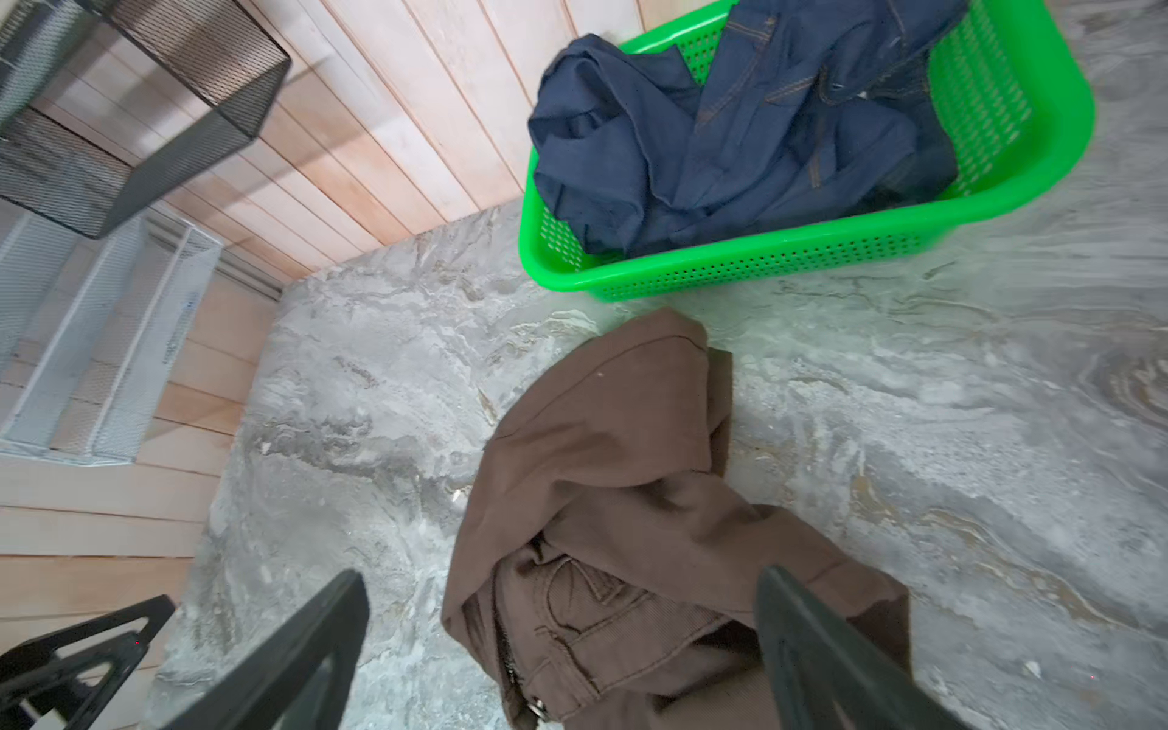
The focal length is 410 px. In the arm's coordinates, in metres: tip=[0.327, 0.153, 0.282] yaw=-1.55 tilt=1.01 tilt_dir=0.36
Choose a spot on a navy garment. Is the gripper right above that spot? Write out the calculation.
Navy garment: pixel (675, 163)
Where the gripper would land: (694, 580)
Gap right in the picture ≈ 0.029 m (measured parallel to the ground, though from here the point appears left of the landing spot)
Gap up in the picture ≈ 0.317 m
Picture right, in the arm's axes = (cos(yaw), sin(yaw)) = (cos(-1.55), sin(-1.55)) = (0.021, -1.000)
Picture up, in the arm's axes = (-sin(yaw), cos(yaw)) = (1.000, 0.021)
Move = gap right × picture right + gap up × picture up = 0.029 × (0.021, -1.000) + 0.317 × (1.000, 0.021) = (0.318, -0.022) m
Target = tip + move = (0.327, 0.153) + (0.318, -0.022) = (0.645, 0.131) m
Distance to move = √(0.318² + (-0.022)²) = 0.319 m
Lined up (within 0.02 m)? 0.319 ≥ 0.02, so no
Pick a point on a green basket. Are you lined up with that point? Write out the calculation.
Green basket: pixel (1011, 92)
Where the gripper would land: (694, 580)
Gap right in the picture ≈ 0.234 m
Gap up in the picture ≈ 0.259 m
Picture right, in the arm's axes = (cos(yaw), sin(yaw)) = (cos(-1.55), sin(-1.55)) = (0.021, -1.000)
Picture up, in the arm's axes = (-sin(yaw), cos(yaw)) = (1.000, 0.021)
Move = gap right × picture right + gap up × picture up = 0.234 × (0.021, -1.000) + 0.259 × (1.000, 0.021) = (0.264, -0.229) m
Target = tip + move = (0.327, 0.153) + (0.264, -0.229) = (0.591, -0.076) m
Distance to move = √(0.264² + (-0.229)²) = 0.349 m
Lined up (within 0.02 m)? 0.349 ≥ 0.02, so no
